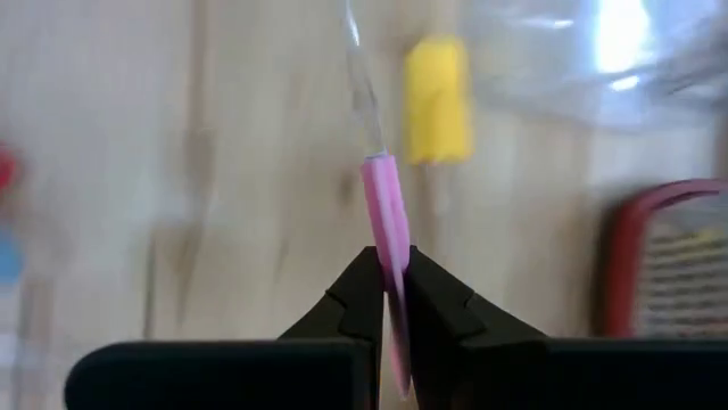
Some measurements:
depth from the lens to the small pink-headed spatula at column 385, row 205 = 9.4 centimeters
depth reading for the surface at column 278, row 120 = 17.5 centimeters
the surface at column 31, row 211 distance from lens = 14.8 centimeters
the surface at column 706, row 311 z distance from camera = 16.6 centimeters
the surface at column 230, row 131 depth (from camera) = 16.8 centimeters
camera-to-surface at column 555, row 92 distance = 21.6 centimeters
